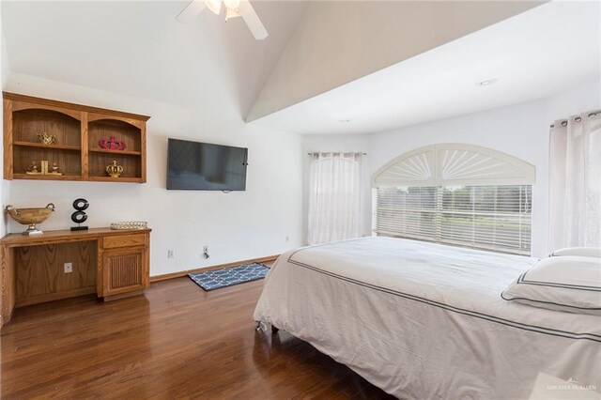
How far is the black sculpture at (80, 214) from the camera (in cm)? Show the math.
Edges: (80, 198), (79, 230)
Real size: about 38.7 cm
Apparent size = sqrt((80 - 79)^2 + (230 - 198)^2) = 32 px
Focal length: about 270 px
Distance = focal length * real size / apparent size = 270 * 38.7 / 32 = 326.5 cm
